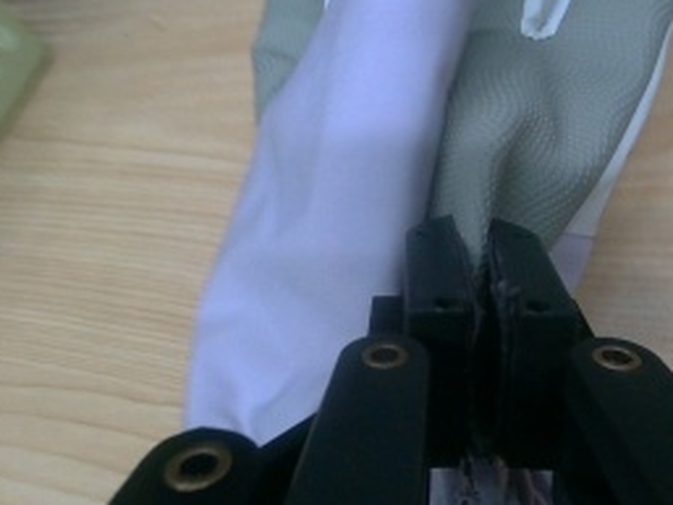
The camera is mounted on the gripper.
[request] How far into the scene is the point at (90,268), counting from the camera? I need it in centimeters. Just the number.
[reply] 20
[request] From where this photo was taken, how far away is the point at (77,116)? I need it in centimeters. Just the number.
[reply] 25
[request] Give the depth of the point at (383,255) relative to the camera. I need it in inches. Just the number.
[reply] 4
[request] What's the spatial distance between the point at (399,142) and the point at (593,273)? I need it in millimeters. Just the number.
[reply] 72
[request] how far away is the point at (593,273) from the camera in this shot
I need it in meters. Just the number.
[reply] 0.14
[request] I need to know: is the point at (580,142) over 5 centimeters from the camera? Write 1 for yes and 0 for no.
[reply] 1
